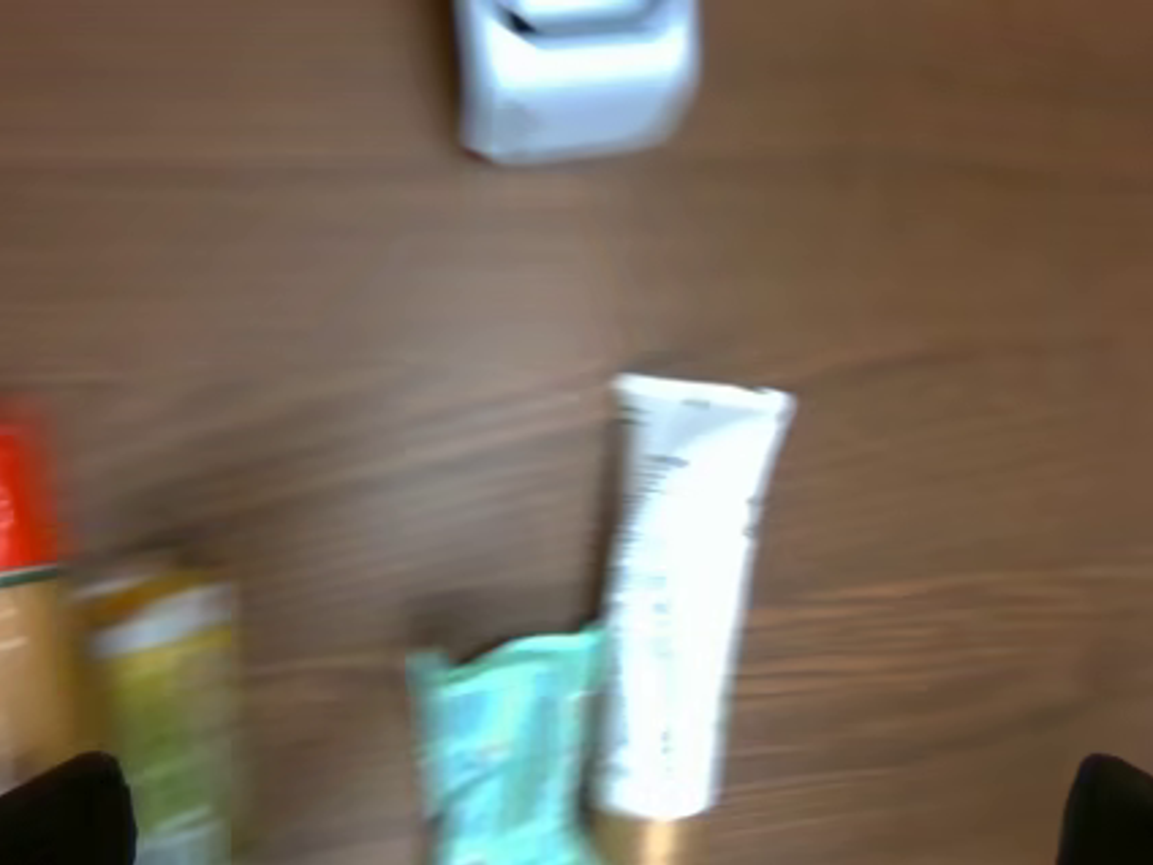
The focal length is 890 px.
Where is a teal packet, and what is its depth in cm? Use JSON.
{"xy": [504, 705], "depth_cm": 37.0}
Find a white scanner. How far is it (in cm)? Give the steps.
Pixel: (583, 66)
Opposite edges: (463, 82), (694, 82)
Size in the image = 694 - 463 = 231 px
Real size ≈ 9.5 cm
Depth = focal length × real size / size in the image = 890 × 9.5 / 231 = 36.6 cm
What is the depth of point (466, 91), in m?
0.362
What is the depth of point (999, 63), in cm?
46.5
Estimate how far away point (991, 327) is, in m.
0.460
